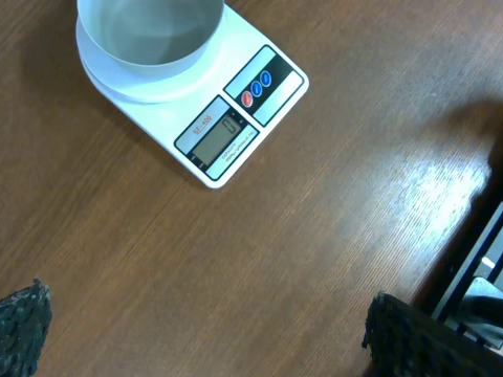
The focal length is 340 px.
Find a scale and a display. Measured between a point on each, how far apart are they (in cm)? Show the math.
Scale: pixel (210, 109), depth: about 33.1 cm
Display: pixel (226, 130), depth: about 33.2 cm
Offset across the image: about 2.6 cm
Depth offset = 33.2 - 33.1 = 0.1 cm
Straight-line distance = sqrt(offset across the image^2 + depth offset^2) = sqrt(2.6^2 + 0.1^2) = 2.6 cm
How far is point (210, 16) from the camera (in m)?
0.301
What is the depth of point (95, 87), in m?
0.329
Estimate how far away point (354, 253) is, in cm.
33.8
